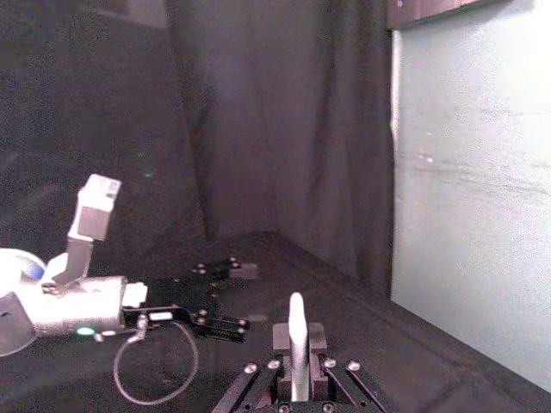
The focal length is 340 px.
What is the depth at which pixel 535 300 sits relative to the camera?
25.30 inches

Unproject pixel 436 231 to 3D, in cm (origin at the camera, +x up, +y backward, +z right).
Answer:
(-5.9, -80.4, 38.4)

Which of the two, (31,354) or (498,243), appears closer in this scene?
(31,354)

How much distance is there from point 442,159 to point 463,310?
13.88 inches

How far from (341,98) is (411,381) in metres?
0.638

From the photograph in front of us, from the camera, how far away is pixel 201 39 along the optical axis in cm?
72.4

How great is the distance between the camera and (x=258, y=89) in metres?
0.792

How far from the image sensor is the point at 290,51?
77.8cm

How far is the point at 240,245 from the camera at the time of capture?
82.9cm

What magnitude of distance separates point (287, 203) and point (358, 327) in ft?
1.501

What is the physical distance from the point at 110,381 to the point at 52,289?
0.162 m

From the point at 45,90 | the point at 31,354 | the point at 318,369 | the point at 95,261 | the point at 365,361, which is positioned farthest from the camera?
the point at 95,261

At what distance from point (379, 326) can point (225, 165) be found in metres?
0.516

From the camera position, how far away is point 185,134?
770mm

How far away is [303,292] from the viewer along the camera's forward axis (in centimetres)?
59.6

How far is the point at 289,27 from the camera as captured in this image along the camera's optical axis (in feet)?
2.498

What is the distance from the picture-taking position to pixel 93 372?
43.1 centimetres

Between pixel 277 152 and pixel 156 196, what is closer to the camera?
pixel 156 196

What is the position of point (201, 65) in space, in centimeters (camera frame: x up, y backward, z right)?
(31.0, -74.0, -16.2)

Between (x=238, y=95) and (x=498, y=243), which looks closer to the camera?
(x=498, y=243)

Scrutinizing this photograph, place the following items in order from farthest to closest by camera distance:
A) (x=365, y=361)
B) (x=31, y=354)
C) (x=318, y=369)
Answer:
(x=31, y=354), (x=365, y=361), (x=318, y=369)

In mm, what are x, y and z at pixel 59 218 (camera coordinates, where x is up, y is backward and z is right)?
(-24, -724, -463)

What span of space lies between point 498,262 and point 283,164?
0.519 metres
